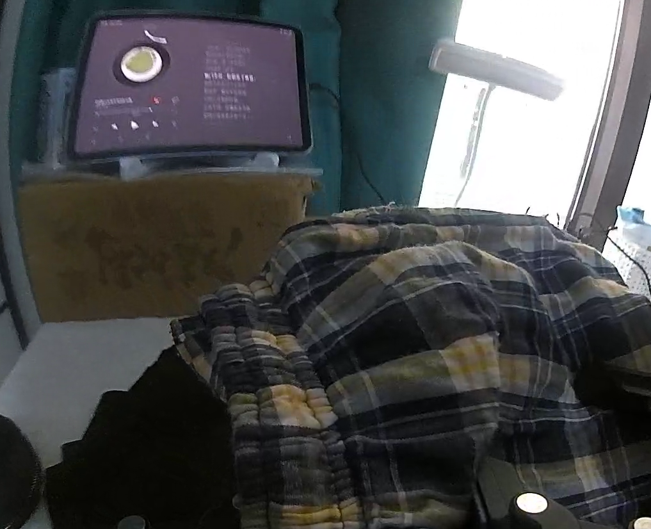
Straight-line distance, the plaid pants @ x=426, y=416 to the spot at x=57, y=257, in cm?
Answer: Around 34.2 cm.
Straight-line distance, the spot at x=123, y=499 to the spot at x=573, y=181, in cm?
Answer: Around 75.0 cm.
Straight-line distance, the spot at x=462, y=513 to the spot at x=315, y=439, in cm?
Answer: Around 3.7 cm.
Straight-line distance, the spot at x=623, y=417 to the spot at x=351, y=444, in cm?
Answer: Around 11.5 cm.
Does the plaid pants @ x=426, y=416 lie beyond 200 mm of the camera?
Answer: no
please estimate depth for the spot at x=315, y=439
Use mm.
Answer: Its depth is about 80 mm.
